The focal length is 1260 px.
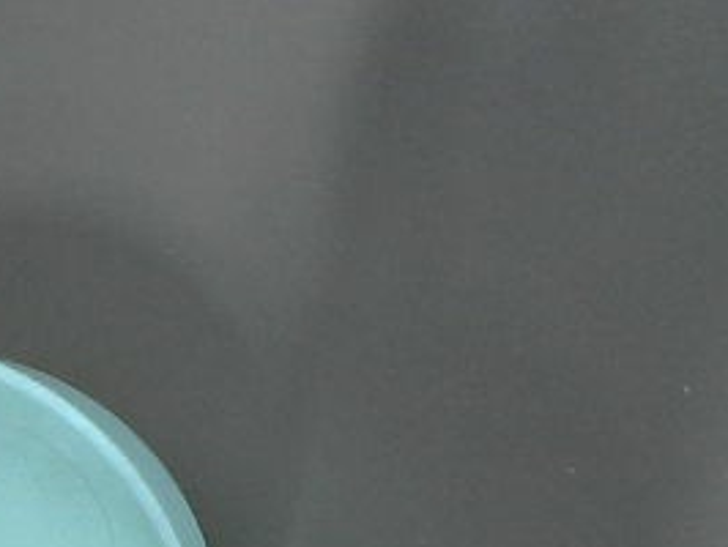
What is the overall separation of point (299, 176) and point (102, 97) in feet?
0.18

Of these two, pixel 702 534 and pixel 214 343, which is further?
pixel 214 343

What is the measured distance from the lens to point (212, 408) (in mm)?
312

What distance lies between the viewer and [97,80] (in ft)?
1.04

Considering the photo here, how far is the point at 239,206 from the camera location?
0.31m

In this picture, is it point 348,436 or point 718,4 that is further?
point 348,436

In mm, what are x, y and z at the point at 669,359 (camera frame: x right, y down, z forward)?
(70, 20, 289)

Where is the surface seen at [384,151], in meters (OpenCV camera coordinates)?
(0.005, -0.029, 0.301)

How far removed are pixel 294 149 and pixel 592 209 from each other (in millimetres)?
73

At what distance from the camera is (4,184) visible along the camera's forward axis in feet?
1.05

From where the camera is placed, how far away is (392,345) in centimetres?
30.2

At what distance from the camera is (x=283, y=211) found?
30.7cm

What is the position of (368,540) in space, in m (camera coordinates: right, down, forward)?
(0.001, 0.063, 0.305)

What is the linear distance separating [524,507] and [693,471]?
1.57 inches

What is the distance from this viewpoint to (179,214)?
12.30 inches

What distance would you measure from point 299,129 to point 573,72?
6.7cm

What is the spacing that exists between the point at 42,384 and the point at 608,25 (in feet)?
0.48

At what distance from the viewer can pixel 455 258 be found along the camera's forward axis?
11.75 inches

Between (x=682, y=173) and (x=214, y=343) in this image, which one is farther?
(x=214, y=343)

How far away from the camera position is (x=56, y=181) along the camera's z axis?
0.32m

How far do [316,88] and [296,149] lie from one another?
0.050ft
